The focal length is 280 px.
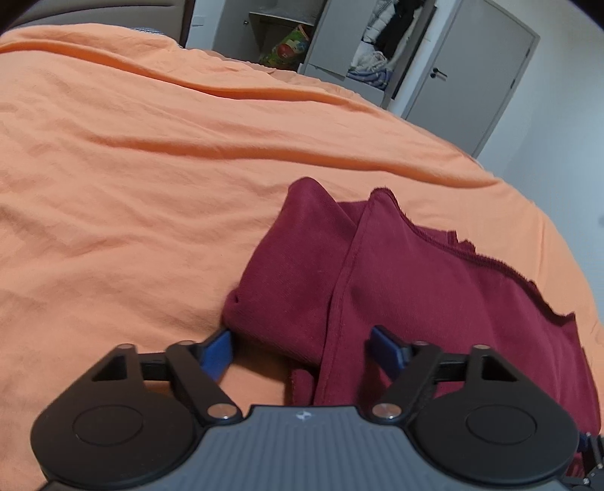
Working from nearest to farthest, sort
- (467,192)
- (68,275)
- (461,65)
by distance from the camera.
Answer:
(68,275) → (467,192) → (461,65)

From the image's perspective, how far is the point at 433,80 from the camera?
7.052ft

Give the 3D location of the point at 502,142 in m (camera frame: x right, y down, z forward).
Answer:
(2.104, -1.215, 2.286)

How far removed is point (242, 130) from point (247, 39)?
121.52 inches

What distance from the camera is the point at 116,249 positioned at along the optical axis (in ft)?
0.483

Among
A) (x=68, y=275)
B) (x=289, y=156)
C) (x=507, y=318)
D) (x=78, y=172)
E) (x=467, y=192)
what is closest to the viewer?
(x=68, y=275)

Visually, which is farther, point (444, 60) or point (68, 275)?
point (444, 60)

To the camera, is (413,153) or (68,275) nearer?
(68,275)

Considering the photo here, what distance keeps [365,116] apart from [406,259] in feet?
1.668

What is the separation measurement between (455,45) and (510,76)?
65.5cm

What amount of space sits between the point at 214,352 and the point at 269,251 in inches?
3.22

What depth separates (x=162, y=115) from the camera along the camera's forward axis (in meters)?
0.276

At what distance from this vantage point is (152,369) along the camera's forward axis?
0.264 feet

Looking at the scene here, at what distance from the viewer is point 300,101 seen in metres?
0.534

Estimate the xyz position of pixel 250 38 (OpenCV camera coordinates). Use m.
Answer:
(-0.620, -2.454, 2.434)

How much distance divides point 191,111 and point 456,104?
2.869m

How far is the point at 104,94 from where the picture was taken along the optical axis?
225 millimetres

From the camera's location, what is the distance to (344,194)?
1.026ft

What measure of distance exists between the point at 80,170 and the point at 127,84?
0.199m

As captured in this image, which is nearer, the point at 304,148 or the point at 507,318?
the point at 507,318

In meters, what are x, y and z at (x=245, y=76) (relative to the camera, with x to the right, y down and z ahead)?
(-0.136, -0.410, 0.539)

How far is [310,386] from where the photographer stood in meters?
0.136

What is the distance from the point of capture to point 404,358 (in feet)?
0.341
